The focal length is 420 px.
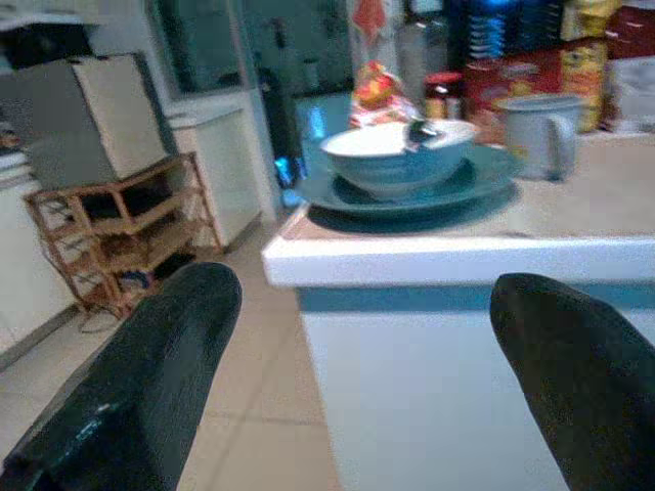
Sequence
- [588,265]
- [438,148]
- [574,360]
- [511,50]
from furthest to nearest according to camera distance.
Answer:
[511,50] → [438,148] → [588,265] → [574,360]

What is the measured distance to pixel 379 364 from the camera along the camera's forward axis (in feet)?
1.440

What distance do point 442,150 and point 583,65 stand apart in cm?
35.7

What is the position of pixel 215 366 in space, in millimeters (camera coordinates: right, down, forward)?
(-25, 26, 90)

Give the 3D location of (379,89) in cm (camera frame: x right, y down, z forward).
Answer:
(7.4, -24.2, 64.2)

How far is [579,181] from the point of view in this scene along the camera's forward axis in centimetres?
43.2

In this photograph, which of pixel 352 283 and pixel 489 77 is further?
pixel 489 77

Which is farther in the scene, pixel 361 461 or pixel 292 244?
pixel 361 461

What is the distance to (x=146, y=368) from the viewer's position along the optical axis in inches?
2.42

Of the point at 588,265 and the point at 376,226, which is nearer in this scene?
the point at 588,265

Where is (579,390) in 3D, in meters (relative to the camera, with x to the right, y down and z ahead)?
(0.042, 0.025, 0.070)

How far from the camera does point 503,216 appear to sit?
0.379 metres

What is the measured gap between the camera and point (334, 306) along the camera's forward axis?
16.34 inches

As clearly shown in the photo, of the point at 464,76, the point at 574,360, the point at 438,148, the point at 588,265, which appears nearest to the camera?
the point at 574,360

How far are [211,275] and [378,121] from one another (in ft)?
2.000

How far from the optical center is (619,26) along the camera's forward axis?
549 millimetres

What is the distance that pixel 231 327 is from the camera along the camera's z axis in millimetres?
98

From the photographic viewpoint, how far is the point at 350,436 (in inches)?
19.99

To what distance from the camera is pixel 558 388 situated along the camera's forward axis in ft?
0.250

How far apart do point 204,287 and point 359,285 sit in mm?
312

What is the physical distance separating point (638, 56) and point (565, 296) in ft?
2.086

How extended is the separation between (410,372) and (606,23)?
1.788 feet

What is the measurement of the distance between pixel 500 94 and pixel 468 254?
0.377m
